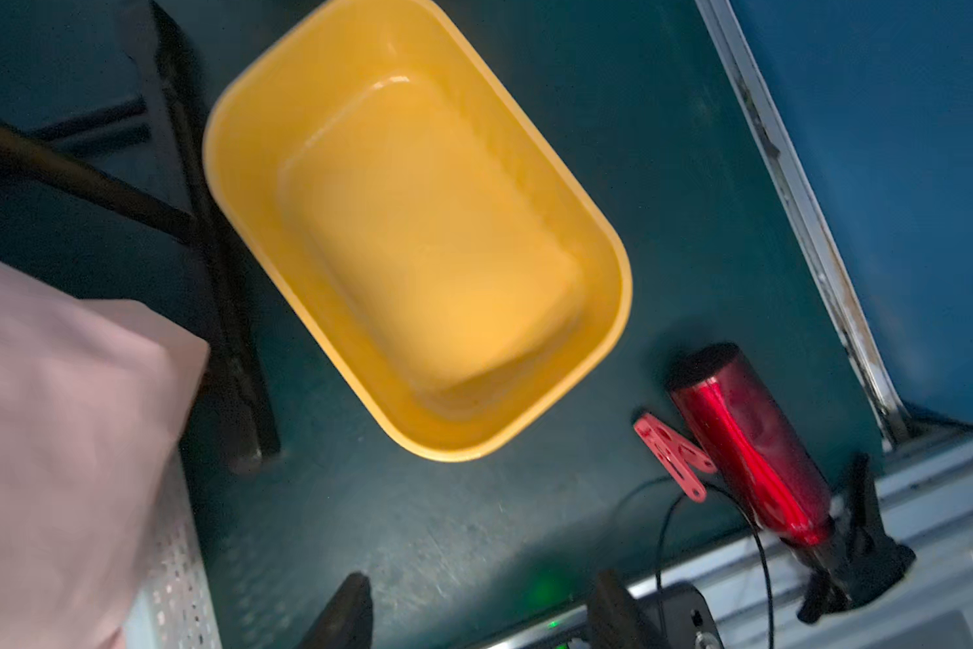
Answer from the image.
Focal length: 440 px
Question: Which half of the photo would you search to find the loose clothespin, right or left?
Answer: Right.

Question: If the gripper moved sideways into the loose clothespin, which side of the gripper, left or right, would lead into the contact, as the camera sees it?
Answer: Right.

Question: If the red bottle @ (747,444) slid a bit leftward in the camera's view, would the room between it and the gripper become smaller or larger?
Answer: Smaller.

Question: Which side should I shove the red bottle @ (747,444) from, left or right, so it slides out of the frame across the closer side edge?
Answer: Left.

